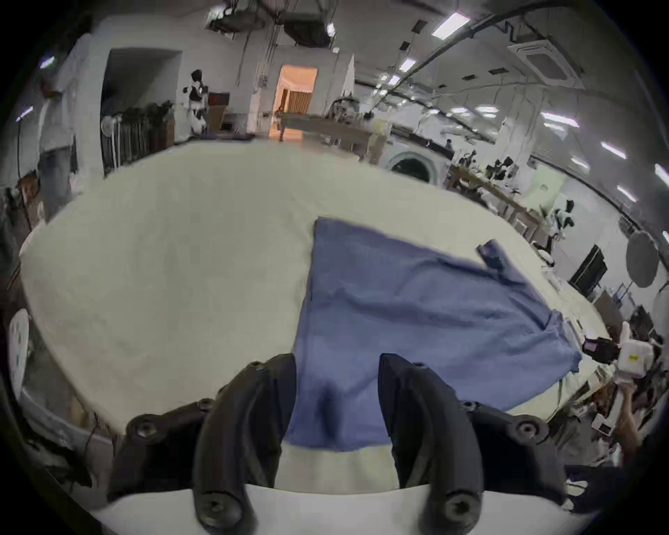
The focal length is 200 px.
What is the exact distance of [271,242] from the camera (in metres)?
0.27

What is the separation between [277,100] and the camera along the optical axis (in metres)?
4.47

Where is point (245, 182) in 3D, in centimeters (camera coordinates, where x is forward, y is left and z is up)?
(39.0, 19.9, 19.2)

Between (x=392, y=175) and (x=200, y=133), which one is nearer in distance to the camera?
(x=392, y=175)

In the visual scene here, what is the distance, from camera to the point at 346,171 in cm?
66.2

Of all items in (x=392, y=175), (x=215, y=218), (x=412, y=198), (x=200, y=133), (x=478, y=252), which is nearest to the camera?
(x=215, y=218)

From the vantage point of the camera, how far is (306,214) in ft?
1.14

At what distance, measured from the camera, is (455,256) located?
0.38 meters

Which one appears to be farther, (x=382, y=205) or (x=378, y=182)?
(x=378, y=182)

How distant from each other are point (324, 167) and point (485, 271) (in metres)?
0.59

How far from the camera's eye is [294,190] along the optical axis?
414 millimetres

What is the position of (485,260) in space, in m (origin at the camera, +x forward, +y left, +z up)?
(0.430, -0.402, 0.022)

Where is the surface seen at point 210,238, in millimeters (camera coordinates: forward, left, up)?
(240, 173, 41)

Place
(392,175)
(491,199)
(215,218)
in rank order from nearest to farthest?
(215,218), (392,175), (491,199)

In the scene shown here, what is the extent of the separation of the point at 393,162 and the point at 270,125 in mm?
5602

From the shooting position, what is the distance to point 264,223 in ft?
0.97

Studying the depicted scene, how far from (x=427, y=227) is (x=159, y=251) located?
1.785 feet

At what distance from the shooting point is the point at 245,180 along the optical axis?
40.1 cm

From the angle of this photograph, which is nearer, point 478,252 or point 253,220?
point 253,220

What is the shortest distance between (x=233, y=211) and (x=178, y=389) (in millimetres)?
274

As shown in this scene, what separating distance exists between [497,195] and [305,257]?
2.08 metres

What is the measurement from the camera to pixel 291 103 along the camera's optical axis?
4572 mm

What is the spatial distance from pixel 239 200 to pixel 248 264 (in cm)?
17.4
